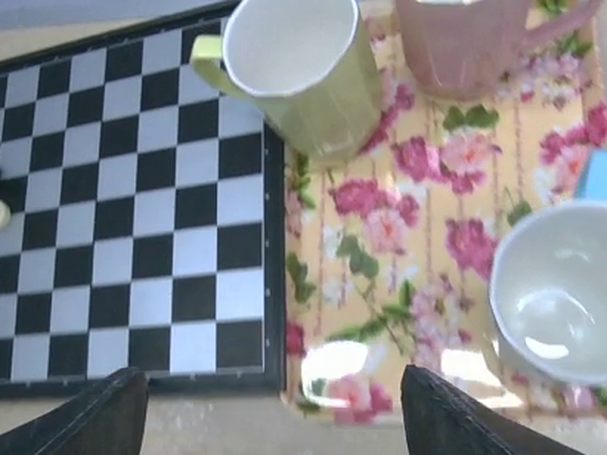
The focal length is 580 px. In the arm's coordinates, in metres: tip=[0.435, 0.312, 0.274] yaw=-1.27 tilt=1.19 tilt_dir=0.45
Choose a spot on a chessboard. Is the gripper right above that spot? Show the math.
Chessboard: at (138, 256)
Where the gripper would land: (405, 440)
Gap right in the picture ≈ -0.189 m
Gap up in the picture ≈ 0.139 m
Picture right, in the arm's axes = (cos(yaw), sin(yaw)) = (cos(-1.27), sin(-1.27)) = (0.296, -0.955)
Picture up, in the arm's axes = (-sin(yaw), cos(yaw)) = (0.955, 0.296)
Move = gap right × picture right + gap up × picture up = -0.189 × (0.296, -0.955) + 0.139 × (0.955, 0.296) = (0.077, 0.222) m
Goal = tip + move = (0.435, 0.312) + (0.077, 0.222) = (0.512, 0.534) m
Distance to move = √(0.077² + 0.222²) = 0.235 m
Lined up (within 0.02 m)? 0.235 ≥ 0.02, so no
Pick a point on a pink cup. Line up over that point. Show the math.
Pink cup: at (443, 14)
Where the gripper would land: (405, 440)
Gap right in the picture ≈ 0.050 m
Gap up in the picture ≈ 0.214 m
Picture right, in the arm's axes = (cos(yaw), sin(yaw)) = (cos(-1.27), sin(-1.27)) = (0.296, -0.955)
Picture up, in the arm's axes = (-sin(yaw), cos(yaw)) = (0.955, 0.296)
Move = gap right × picture right + gap up × picture up = 0.050 × (0.296, -0.955) + 0.214 × (0.955, 0.296) = (0.219, 0.016) m
Goal = tip + move = (0.435, 0.312) + (0.219, 0.016) = (0.654, 0.328) m
Distance to move = √(0.219² + 0.016²) = 0.220 m
Lined up before the move (within 0.02 m)? 0.220 ≥ 0.02, so no
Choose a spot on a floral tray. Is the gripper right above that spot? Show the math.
Floral tray: at (393, 231)
Where the gripper would land: (405, 440)
Gap right in the picture ≈ 0.001 m
Gap up in the picture ≈ 0.140 m
Picture right, in the arm's axes = (cos(yaw), sin(yaw)) = (cos(-1.27), sin(-1.27)) = (0.296, -0.955)
Picture up, in the arm's axes = (-sin(yaw), cos(yaw)) = (0.955, 0.296)
Move = gap right × picture right + gap up × picture up = 0.001 × (0.296, -0.955) + 0.140 × (0.955, 0.296) = (0.134, 0.040) m
Goal = tip + move = (0.435, 0.312) + (0.134, 0.040) = (0.569, 0.352) m
Distance to move = √(0.134² + 0.040²) = 0.140 m
Lined up (within 0.02 m)? 0.140 ≥ 0.02, so no
